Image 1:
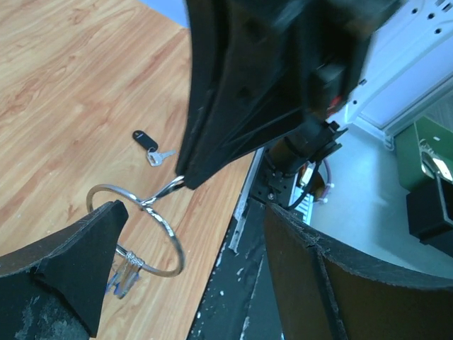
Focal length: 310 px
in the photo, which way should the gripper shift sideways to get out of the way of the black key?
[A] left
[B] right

[B]

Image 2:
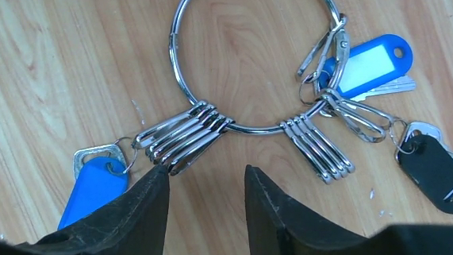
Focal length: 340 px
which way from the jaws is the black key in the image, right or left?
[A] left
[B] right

[B]

